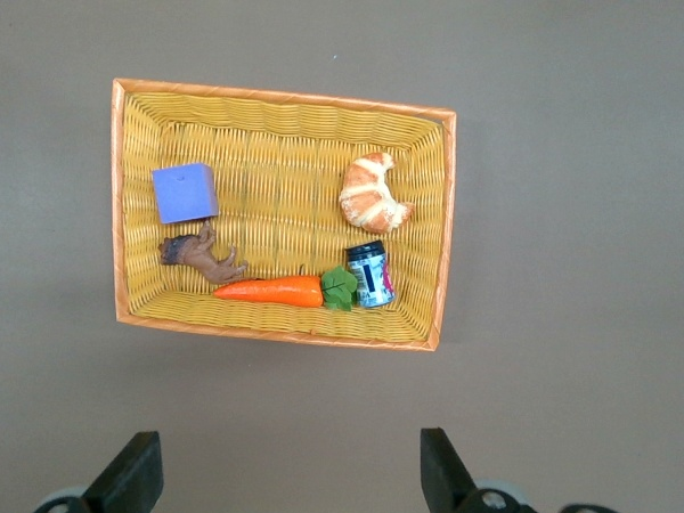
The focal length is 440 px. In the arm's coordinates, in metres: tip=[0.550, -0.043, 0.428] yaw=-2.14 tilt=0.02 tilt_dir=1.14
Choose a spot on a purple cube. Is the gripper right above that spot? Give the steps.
Purple cube: at (184, 187)
Spot straight below the gripper: (317, 286)
Gap right in the picture ~ -0.148 m
Gap up in the picture ~ 0.120 m
Picture right, in the arm's axes = (cos(yaw), sin(yaw)) = (cos(-2.14), sin(-2.14)) = (-0.539, -0.842)
Picture up, in the arm's axes = (-sin(yaw), cos(yaw)) = (0.842, -0.539)
Move = gap right * picture right + gap up * picture up = -0.148 * (-0.539, -0.842) + 0.120 * (0.842, -0.539) = (0.181, 0.060) m
New position = tip + move = (0.550, -0.043) + (0.181, 0.060) = (0.731, 0.017) m
Length of the move = sqrt(0.181**2 + 0.060**2) = 0.191 m
Lined up (within 0.02 m)? 0.191 >= 0.02, so no
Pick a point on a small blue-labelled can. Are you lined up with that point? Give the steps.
Small blue-labelled can: at (366, 259)
Spot straight below the gripper: (317, 286)
Gap right in the picture ~ 0.060 m
Gap up in the picture ~ 0.034 m
Picture right, in the arm's axes = (cos(yaw), sin(yaw)) = (cos(-2.14), sin(-2.14)) = (-0.539, -0.842)
Picture up, in the arm's axes = (-sin(yaw), cos(yaw)) = (0.842, -0.539)
Move = gap right * picture right + gap up * picture up = 0.060 * (-0.539, -0.842) + 0.034 * (0.842, -0.539) = (-0.004, -0.069) m
New position = tip + move = (0.550, -0.043) + (-0.004, -0.069) = (0.546, -0.112) m
Length of the move = sqrt((-0.004)**2 + (-0.069)**2) = 0.069 m
Lined up (within 0.02 m)? 0.069 >= 0.02, so no
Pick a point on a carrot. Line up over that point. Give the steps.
Carrot: at (294, 290)
Spot straight below the gripper: (317, 286)
Gap right in the picture ~ -0.028 m
Gap up in the picture ~ -0.005 m
Picture right, in the arm's axes = (cos(yaw), sin(yaw)) = (cos(-2.14), sin(-2.14)) = (-0.539, -0.842)
Picture up, in the arm's axes = (-sin(yaw), cos(yaw)) = (0.842, -0.539)
Move = gap right * picture right + gap up * picture up = -0.028 * (-0.539, -0.842) + (-0.005) * (0.842, -0.539) = (0.011, 0.026) m
New position = tip + move = (0.550, -0.043) + (0.011, 0.026) = (0.561, -0.017) m
Length of the move = sqrt(0.011**2 + 0.026**2) = 0.028 m
Lined up before the move (within 0.02 m)? 0.028 >= 0.02, so no
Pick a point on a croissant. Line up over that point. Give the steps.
Croissant: at (368, 204)
Spot straight below the gripper: (317, 286)
Gap right in the picture ~ 0.062 m
Gap up in the picture ~ 0.099 m
Picture right, in the arm's axes = (cos(yaw), sin(yaw)) = (cos(-2.14), sin(-2.14)) = (-0.539, -0.842)
Picture up, in the arm's axes = (-sin(yaw), cos(yaw)) = (0.842, -0.539)
Move = gap right * picture right + gap up * picture up = 0.062 * (-0.539, -0.842) + 0.099 * (0.842, -0.539) = (0.050, -0.106) m
New position = tip + move = (0.550, -0.043) + (0.050, -0.106) = (0.600, -0.149) m
Length of the move = sqrt(0.050**2 + (-0.106)**2) = 0.117 m
Lined up before the move (within 0.02 m)? 0.117 >= 0.02, so no
